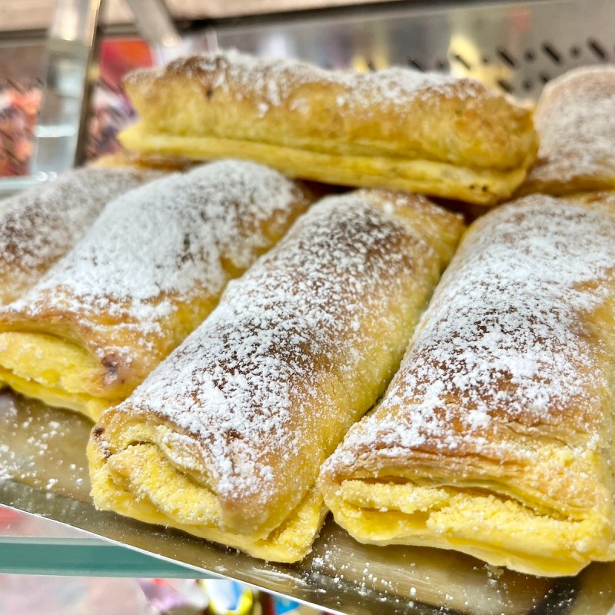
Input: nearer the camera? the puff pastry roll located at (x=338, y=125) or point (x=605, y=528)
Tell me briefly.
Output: point (x=605, y=528)
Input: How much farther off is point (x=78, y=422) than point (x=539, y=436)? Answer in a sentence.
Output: Point (x=78, y=422) is 50 millimetres farther back.
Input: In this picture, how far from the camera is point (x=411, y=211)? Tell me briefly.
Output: 285 millimetres or so.
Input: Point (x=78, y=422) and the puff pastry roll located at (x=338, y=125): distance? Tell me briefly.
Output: Straight line: 116 millimetres.
